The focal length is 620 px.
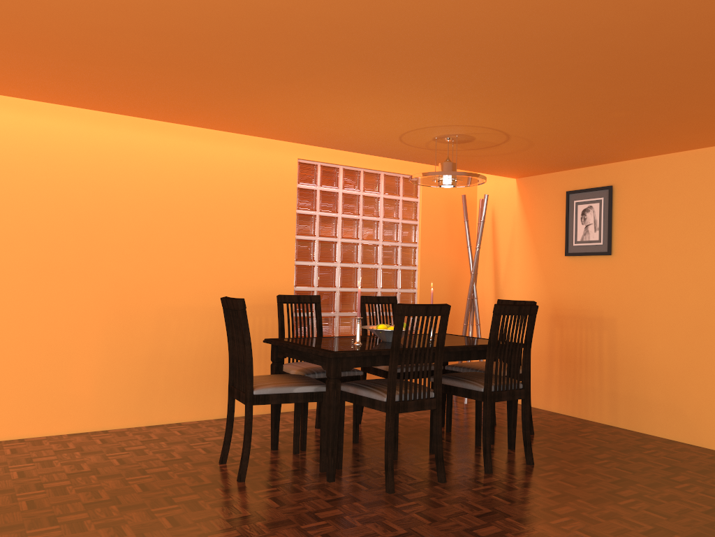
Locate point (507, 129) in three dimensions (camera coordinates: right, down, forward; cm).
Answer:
(80, -73, 328)

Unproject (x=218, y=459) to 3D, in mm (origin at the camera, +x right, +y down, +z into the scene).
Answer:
(-681, 935, 3043)

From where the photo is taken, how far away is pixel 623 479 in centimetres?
290

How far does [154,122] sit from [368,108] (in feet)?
4.82

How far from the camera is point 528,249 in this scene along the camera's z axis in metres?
4.65

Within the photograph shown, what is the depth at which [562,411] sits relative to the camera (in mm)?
4344

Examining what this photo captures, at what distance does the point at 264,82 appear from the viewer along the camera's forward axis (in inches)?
102

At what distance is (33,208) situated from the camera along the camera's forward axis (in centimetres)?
335

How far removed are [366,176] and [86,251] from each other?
2.00 metres

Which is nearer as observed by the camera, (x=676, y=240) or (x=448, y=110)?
(x=448, y=110)

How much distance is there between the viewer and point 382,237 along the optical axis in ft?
15.2

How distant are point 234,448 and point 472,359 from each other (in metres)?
1.33

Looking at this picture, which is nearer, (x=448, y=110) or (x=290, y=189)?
(x=448, y=110)

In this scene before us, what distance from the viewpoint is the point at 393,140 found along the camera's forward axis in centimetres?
360

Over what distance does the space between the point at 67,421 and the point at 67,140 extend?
1558 millimetres

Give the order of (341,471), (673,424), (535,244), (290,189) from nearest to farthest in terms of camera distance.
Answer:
(341,471) < (673,424) < (290,189) < (535,244)

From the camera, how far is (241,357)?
9.26 ft

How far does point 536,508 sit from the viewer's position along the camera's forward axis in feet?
8.14

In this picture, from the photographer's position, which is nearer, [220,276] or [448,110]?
[448,110]

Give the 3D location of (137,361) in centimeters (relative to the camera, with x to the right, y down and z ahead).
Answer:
(-130, 54, 364)

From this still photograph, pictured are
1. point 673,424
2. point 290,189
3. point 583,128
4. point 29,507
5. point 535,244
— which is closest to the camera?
point 29,507

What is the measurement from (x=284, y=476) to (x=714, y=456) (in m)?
2.31

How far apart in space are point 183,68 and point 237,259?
1.69m
